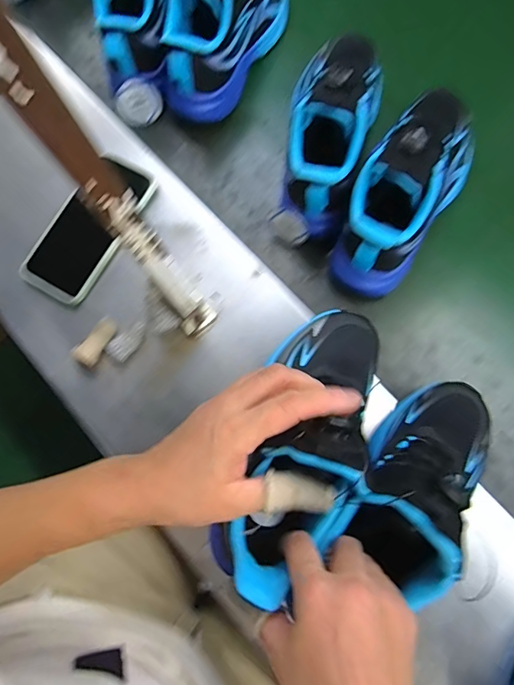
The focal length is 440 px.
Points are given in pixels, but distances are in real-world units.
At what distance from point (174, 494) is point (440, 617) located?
0.900 feet

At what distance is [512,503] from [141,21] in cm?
59.7

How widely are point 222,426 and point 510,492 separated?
307mm

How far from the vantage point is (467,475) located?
1.163 feet

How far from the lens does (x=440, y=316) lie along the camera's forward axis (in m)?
0.455

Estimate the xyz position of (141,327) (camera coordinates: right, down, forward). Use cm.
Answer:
(-11.6, -1.5, 44.1)

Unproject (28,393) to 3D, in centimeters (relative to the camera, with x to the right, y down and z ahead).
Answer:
(-69.8, 15.6, 135.0)

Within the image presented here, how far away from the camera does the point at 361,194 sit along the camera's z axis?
0.392 metres

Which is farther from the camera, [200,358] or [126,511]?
[200,358]

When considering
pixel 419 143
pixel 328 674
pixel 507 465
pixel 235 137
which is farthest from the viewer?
pixel 235 137

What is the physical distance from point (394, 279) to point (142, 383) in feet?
0.884

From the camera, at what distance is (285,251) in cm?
48.0

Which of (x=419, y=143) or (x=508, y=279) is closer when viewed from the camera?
(x=419, y=143)

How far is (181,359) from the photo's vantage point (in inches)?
17.32

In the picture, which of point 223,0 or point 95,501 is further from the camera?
point 223,0

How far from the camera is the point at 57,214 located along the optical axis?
0.478 m

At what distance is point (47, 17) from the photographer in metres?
0.578

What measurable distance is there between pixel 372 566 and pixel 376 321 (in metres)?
0.245

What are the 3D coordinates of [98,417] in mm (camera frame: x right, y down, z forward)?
(-155, 73, 432)

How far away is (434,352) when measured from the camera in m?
0.446

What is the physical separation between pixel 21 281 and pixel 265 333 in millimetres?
268

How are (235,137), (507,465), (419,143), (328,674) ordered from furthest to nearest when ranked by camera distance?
(235,137) > (507,465) > (419,143) > (328,674)

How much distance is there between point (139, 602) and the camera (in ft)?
1.331
